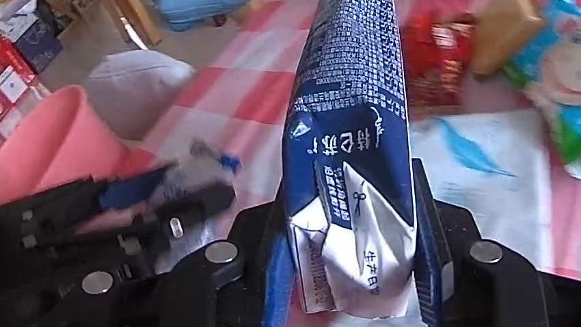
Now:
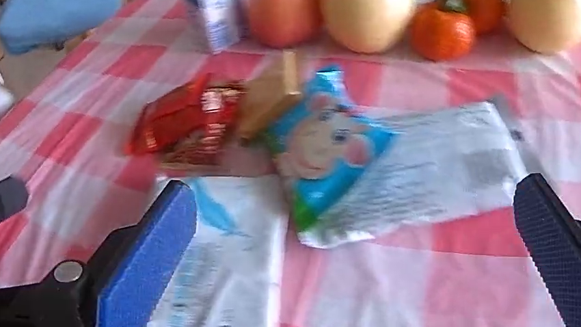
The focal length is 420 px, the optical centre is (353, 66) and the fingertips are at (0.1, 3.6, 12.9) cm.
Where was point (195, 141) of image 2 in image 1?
[432, 80]
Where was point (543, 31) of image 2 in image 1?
out of view
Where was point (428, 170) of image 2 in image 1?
out of view
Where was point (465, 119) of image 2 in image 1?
out of view
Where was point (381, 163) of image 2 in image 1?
out of view
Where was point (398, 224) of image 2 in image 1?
out of view
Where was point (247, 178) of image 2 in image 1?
[495, 113]
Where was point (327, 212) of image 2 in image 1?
out of view
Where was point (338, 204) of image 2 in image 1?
out of view
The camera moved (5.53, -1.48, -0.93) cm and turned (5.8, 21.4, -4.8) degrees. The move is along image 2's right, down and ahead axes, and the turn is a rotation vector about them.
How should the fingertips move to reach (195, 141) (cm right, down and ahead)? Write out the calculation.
In image 1: (432, 80)
Lens distortion: too large to triangulate
Estimated depth ≈ 26.3 cm
Right of the camera ≈ -10.5 cm
Down from the camera ≈ 5.0 cm
Offset = (right, down, depth) - fingertips = (-10.5, 5.0, 26.3) - (0.1, 3.6, 12.9) = (-10.6, 1.4, 13.4) cm
If I closed now, would that point be between the fingertips? no
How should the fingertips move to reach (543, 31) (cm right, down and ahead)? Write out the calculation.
In image 1: out of view, so can't triangulate
Estimated depth ≈ 32.6 cm
Right of the camera ≈ 16.0 cm
Down from the camera ≈ -2.9 cm
Offset = (right, down, depth) - fingertips = (16.0, -2.9, 32.6) - (0.1, 3.6, 12.9) = (15.9, -6.5, 19.7) cm
If I closed now, would that point be between the fingertips? no
